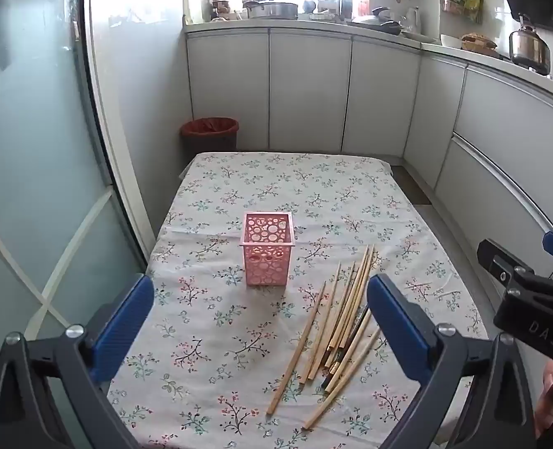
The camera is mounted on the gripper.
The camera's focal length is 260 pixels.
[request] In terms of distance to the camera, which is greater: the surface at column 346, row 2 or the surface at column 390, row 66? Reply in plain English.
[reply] The surface at column 346, row 2 is farther.
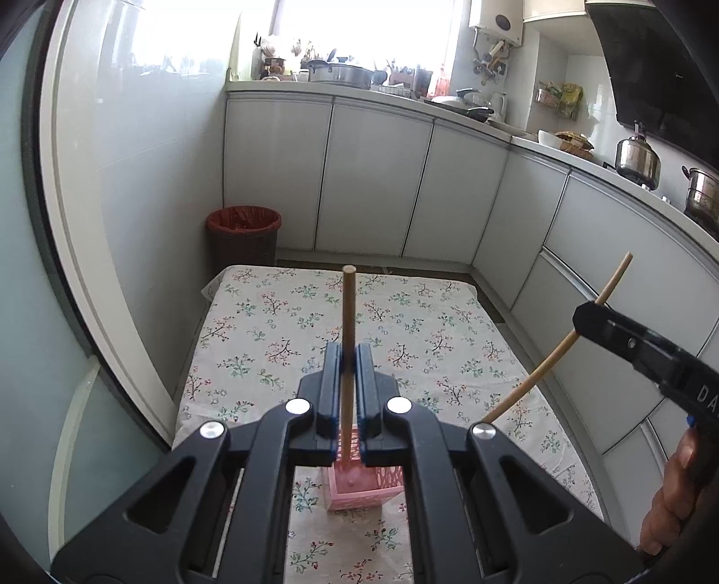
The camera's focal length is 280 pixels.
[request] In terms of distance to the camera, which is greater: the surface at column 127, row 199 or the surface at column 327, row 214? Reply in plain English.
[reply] The surface at column 327, row 214 is farther.
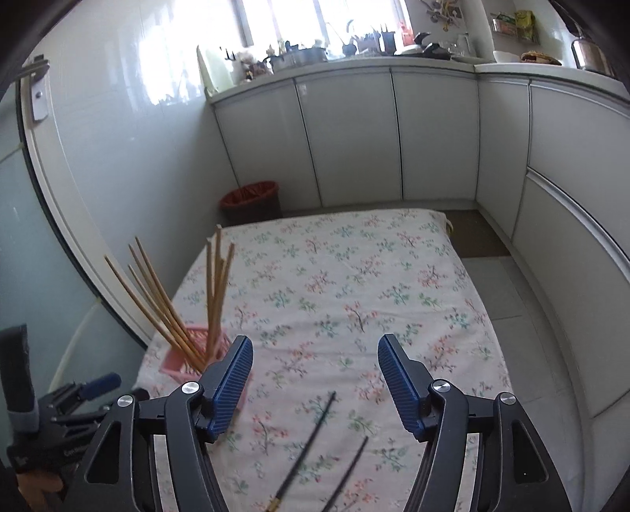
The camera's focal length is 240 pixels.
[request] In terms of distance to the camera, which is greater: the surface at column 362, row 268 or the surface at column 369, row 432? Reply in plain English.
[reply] The surface at column 362, row 268 is farther.
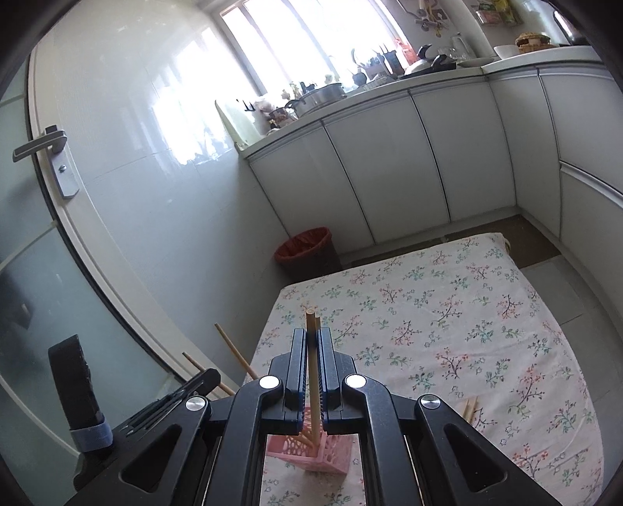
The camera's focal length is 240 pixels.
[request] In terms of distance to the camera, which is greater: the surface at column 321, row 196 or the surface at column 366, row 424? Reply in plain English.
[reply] The surface at column 321, row 196 is farther.
